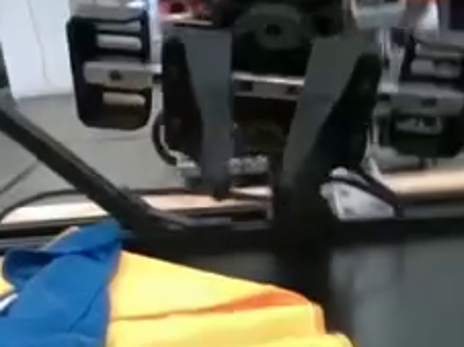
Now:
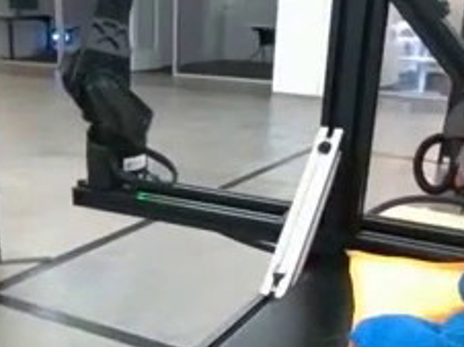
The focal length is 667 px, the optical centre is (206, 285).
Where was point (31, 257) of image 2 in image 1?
out of view
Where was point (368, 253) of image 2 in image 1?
out of view
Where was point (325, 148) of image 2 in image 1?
out of view
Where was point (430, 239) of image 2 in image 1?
[22, 235]
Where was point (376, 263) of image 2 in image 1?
out of view
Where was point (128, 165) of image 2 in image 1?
out of view
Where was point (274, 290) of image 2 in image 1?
out of view
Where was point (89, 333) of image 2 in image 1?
out of view
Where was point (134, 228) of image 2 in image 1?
out of view
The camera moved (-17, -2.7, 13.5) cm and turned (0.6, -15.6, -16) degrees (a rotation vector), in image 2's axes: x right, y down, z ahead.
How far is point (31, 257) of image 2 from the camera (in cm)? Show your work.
Match in image 1: out of view, so can't triangulate
Estimated depth ≈ 269.5 cm
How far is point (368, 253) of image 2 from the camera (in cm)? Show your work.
Match in image 1: out of view, so can't triangulate
Estimated depth ≈ 54.4 cm
